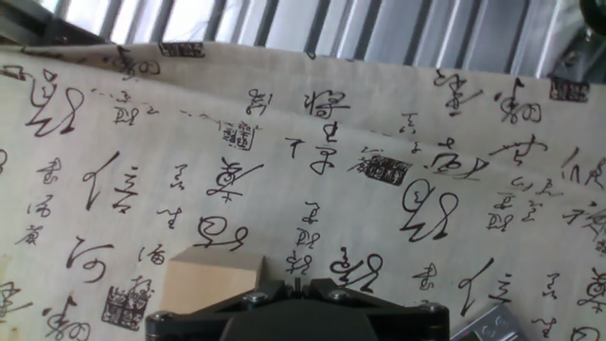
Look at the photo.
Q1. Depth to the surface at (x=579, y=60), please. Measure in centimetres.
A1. About 34 centimetres.

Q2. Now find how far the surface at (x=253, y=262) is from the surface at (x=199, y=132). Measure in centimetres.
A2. About 11 centimetres.

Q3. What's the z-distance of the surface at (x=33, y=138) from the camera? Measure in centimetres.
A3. About 34 centimetres.

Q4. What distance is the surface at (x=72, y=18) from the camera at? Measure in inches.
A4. About 13 inches.

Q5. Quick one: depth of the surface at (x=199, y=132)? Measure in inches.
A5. About 13 inches.

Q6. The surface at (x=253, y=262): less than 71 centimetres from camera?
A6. Yes.

